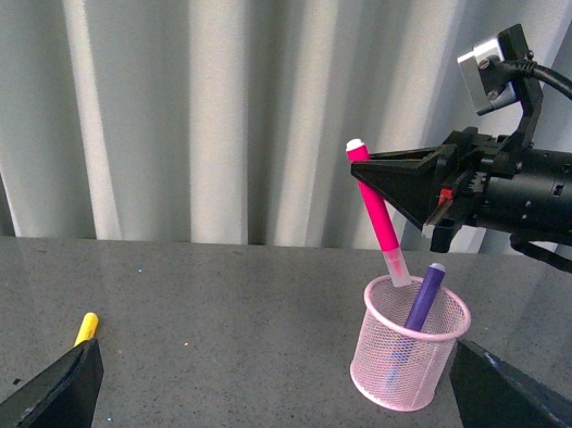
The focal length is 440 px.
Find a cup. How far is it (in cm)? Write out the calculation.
Position in the image: (398, 363)
Opposite edges: (363, 321), (445, 362)
Size in pixels = √((445 − 363)² + (362 − 321)²) = 92 px
True size ≈ 7.6 cm
Depth = focal length × true size ÷ size in pixels = 440 × 7.6 ÷ 92 = 36.3 cm
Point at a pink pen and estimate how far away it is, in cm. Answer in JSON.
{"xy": [357, 151], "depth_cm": 30.1}
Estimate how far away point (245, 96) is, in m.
0.548
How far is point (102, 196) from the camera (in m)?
0.627
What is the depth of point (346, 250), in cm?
67.0
